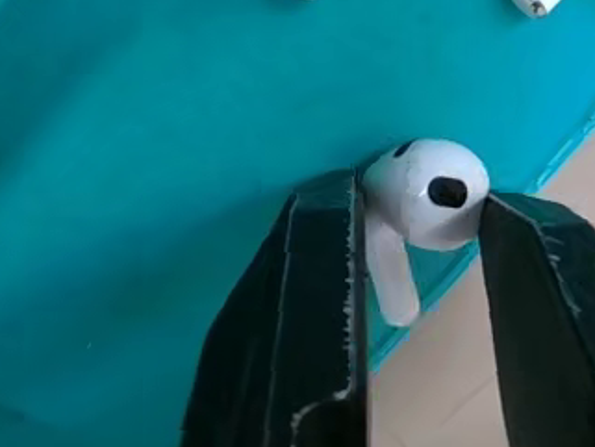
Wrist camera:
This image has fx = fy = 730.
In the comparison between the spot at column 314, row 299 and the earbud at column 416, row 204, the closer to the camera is the spot at column 314, row 299.
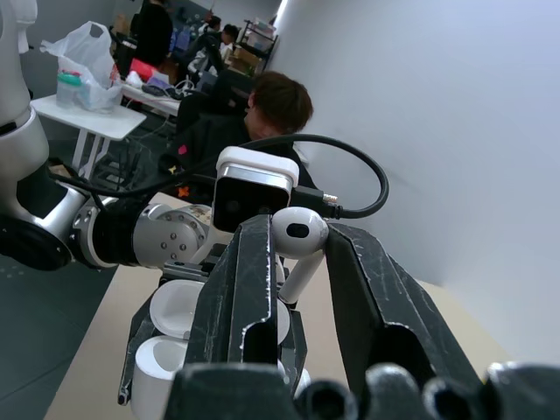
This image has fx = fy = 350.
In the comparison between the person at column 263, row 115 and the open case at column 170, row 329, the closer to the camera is the open case.
